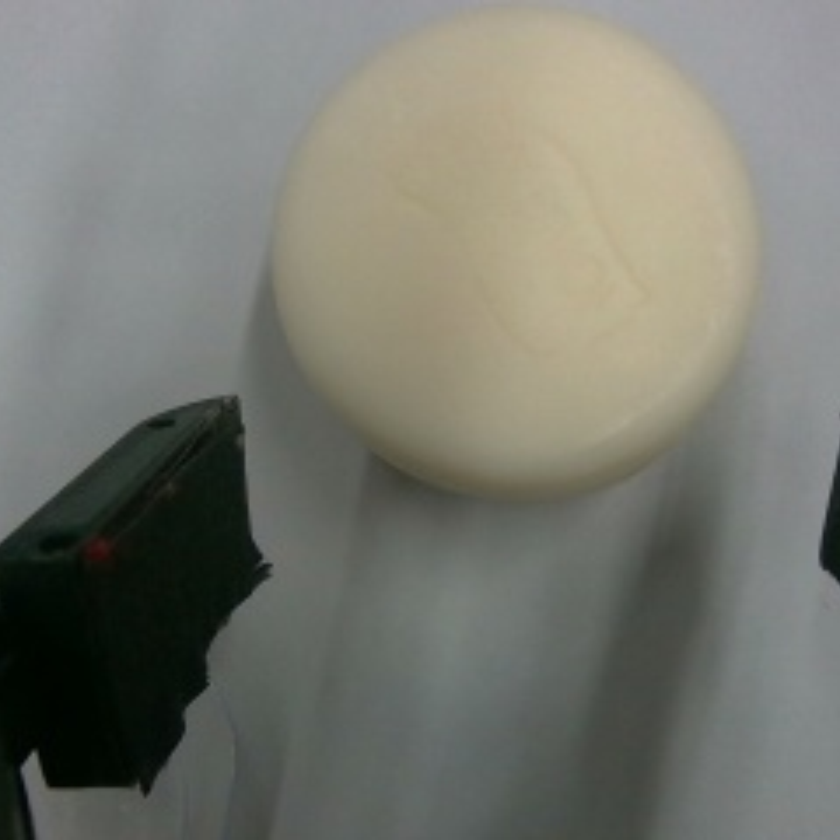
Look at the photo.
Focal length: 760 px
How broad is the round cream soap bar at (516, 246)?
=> 6.3 centimetres
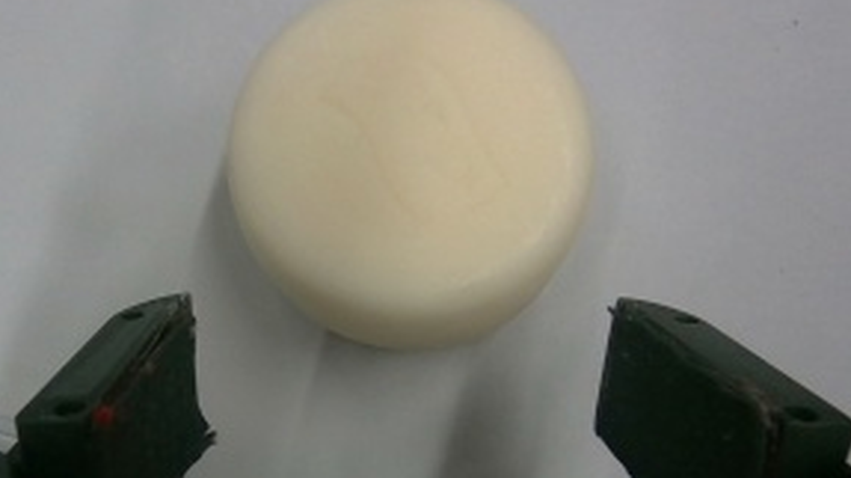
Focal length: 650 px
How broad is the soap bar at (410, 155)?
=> 6.4 centimetres
